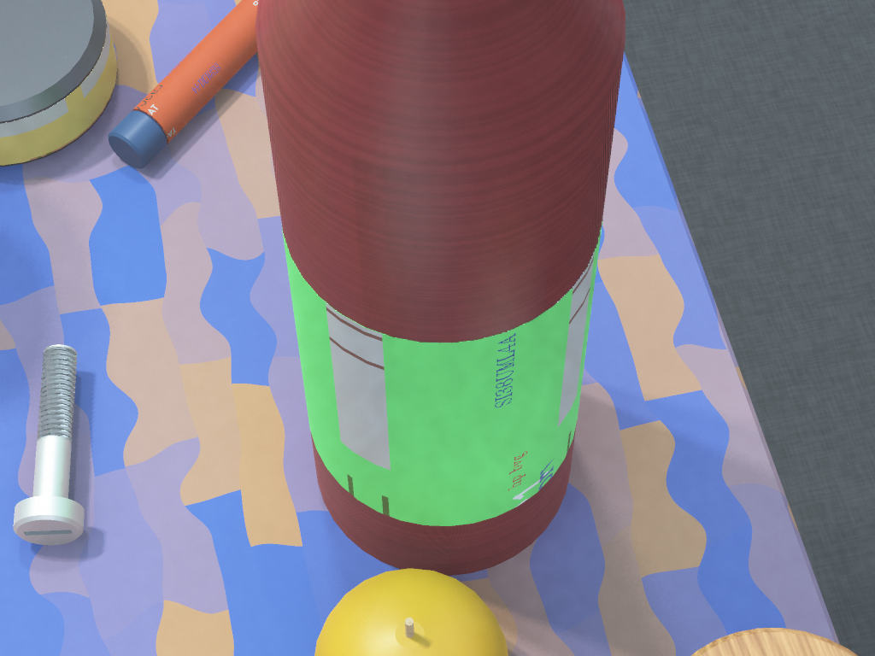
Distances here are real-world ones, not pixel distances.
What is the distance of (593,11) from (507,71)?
0.029 metres

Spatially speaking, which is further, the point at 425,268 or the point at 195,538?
the point at 195,538

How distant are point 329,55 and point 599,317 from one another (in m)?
0.275

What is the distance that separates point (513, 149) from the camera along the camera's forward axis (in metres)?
0.420

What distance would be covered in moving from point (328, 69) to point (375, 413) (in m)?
0.140

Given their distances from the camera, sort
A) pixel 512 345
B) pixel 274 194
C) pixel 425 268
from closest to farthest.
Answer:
pixel 425 268 < pixel 512 345 < pixel 274 194

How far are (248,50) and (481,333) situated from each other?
272mm

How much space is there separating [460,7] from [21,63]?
329mm

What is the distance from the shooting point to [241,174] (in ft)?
2.307

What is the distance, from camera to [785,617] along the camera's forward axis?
0.612m

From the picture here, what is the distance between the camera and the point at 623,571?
0.620m

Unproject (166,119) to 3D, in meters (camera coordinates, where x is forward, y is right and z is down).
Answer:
(0.697, -0.102, -0.078)

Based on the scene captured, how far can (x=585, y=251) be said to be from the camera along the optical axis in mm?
488

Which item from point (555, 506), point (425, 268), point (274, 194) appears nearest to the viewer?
point (425, 268)

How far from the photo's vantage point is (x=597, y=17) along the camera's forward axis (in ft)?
1.397

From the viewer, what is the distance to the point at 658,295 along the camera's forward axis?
0.675 meters

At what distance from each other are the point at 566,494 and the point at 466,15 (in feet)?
0.879

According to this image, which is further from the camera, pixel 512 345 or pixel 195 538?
pixel 195 538

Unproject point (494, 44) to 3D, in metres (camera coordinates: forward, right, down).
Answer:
(0.406, 0.012, -0.062)

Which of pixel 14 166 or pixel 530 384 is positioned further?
pixel 14 166

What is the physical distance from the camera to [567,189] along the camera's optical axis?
44.7cm

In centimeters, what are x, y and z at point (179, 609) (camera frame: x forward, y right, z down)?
(61.4, -8.5, 9.3)

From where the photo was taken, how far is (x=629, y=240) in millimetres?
687
